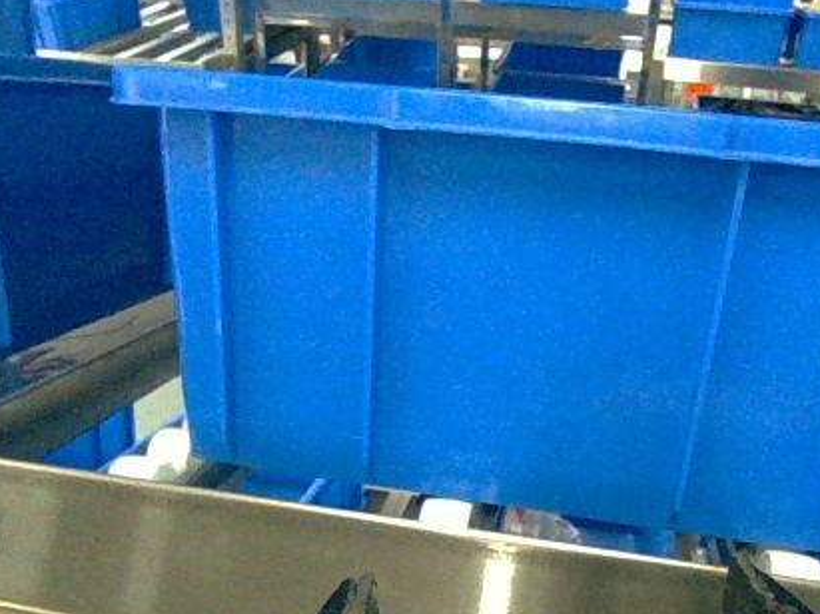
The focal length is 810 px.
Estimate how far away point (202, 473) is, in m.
0.354
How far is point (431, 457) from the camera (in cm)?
34.8
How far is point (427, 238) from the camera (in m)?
0.309
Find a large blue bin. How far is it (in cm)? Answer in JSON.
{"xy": [705, 345], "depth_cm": 30.8}
